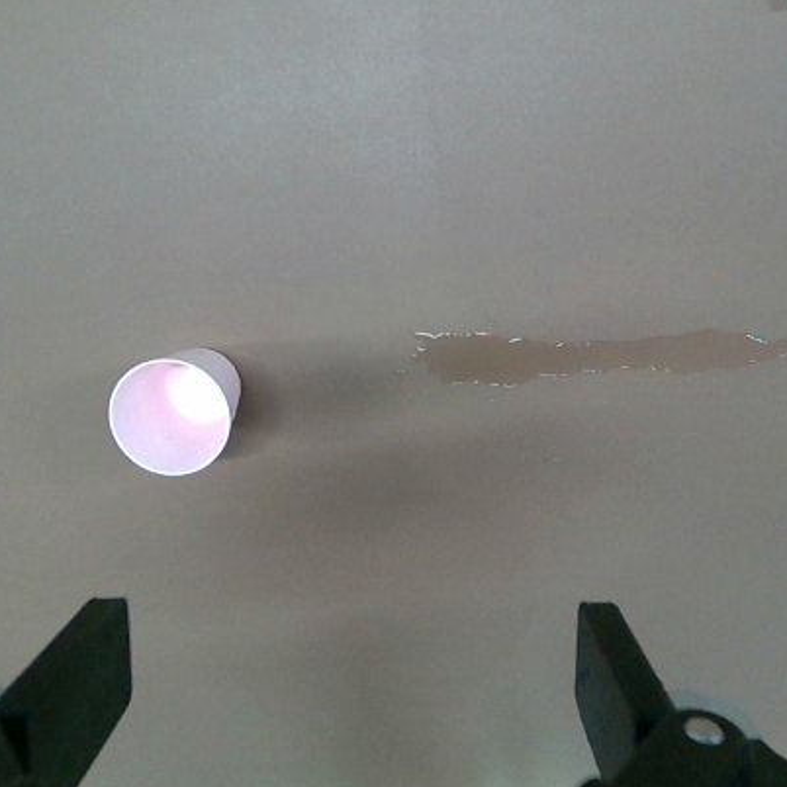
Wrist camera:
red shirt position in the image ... no red shirt in this image
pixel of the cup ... <173, 416>
